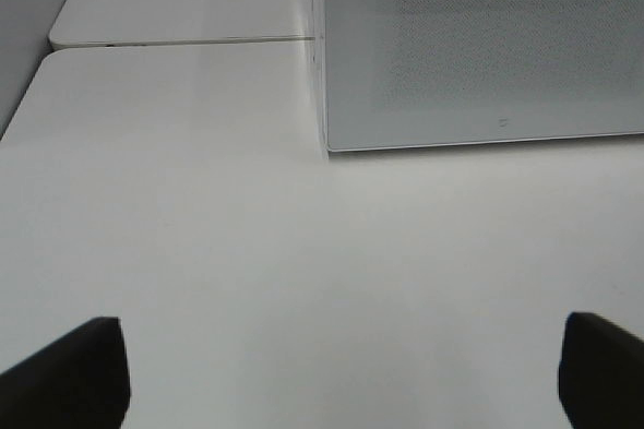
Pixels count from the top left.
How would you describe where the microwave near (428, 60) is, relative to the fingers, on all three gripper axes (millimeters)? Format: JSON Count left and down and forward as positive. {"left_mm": -70, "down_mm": -34, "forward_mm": 343}
